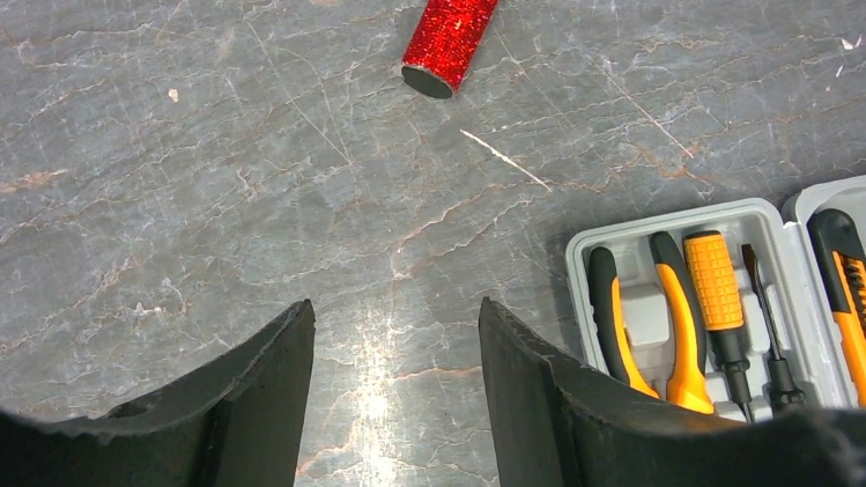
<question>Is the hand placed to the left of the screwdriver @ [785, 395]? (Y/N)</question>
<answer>Y</answer>
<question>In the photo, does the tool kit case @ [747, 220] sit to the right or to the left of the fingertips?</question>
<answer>right</answer>
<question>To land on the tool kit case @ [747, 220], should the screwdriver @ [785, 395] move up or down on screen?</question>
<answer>up</answer>
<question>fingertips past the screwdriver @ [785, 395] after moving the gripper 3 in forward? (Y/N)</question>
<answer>Y</answer>
